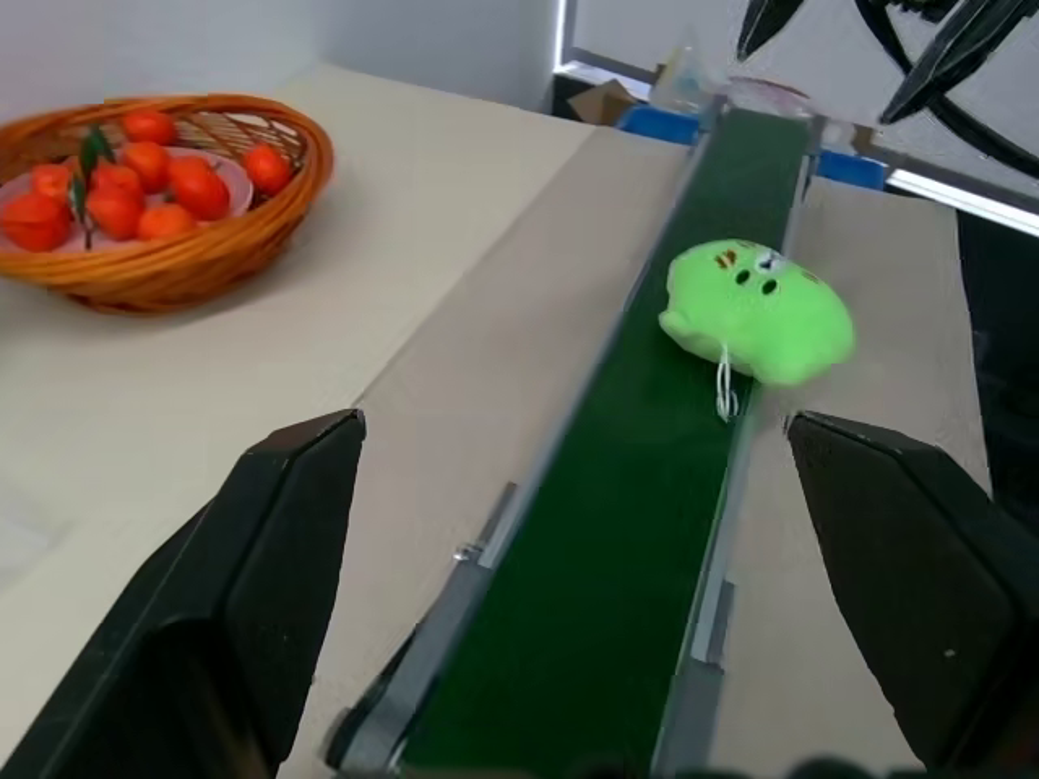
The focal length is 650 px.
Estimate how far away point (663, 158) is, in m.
0.653
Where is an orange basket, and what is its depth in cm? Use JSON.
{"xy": [171, 275], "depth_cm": 39.6}
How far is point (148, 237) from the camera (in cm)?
43.7
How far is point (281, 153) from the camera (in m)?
0.527
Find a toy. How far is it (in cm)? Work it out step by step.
Position in the image: (749, 309)
Edges: (669, 268), (845, 360)
Size in the image = √((845 - 669)² + (360 - 268)²) = 199 px
Actual size ≈ 10.6 cm
Depth = focal length × actual size / size in the image = 650 × 10.6 / 199 = 34.6 cm
